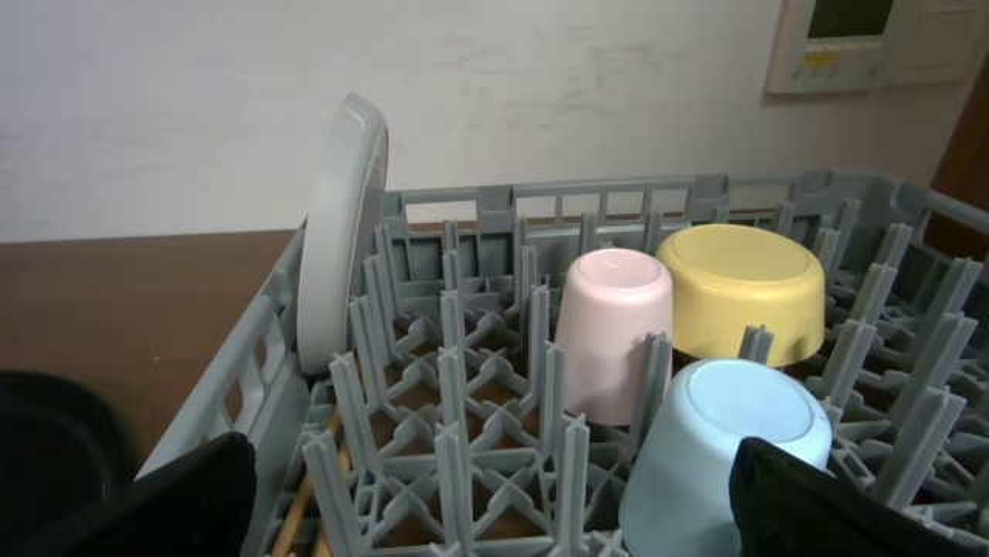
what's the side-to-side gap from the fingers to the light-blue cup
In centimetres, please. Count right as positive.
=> +9.2
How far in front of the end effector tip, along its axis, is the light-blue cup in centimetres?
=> 8.2
